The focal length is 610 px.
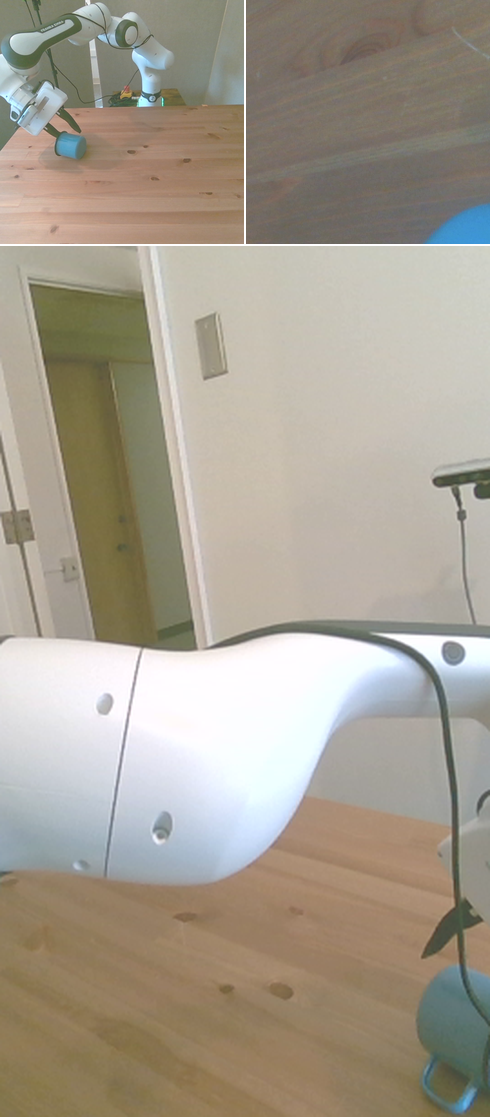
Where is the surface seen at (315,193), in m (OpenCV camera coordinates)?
(-0.024, 0.033, 0.284)

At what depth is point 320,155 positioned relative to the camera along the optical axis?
28.5 cm

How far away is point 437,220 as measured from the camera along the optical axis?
0.242 metres

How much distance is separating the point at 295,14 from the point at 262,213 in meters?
0.101

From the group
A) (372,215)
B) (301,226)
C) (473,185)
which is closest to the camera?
(473,185)

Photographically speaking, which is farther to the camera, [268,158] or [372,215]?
[268,158]

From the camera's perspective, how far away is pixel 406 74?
0.258 m

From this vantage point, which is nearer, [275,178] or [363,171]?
[363,171]

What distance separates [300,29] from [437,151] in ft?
0.332

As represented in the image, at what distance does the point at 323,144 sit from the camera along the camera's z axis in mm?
284

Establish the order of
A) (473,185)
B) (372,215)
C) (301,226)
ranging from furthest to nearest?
(301,226), (372,215), (473,185)

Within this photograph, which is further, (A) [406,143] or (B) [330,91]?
(B) [330,91]

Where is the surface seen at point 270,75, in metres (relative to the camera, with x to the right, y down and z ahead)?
(-0.050, -0.024, 0.313)

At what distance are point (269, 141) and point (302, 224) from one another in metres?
0.047

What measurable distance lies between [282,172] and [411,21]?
0.325 feet

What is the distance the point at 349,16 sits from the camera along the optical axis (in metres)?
0.281

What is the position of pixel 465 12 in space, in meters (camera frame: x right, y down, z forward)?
(0.037, -0.042, 0.243)

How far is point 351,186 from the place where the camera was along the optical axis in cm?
27.1

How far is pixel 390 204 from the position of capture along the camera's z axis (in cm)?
25.6

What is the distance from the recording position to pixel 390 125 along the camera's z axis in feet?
0.853

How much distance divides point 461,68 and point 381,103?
0.132 ft

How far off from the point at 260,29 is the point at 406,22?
95 mm

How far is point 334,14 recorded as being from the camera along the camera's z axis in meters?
0.288
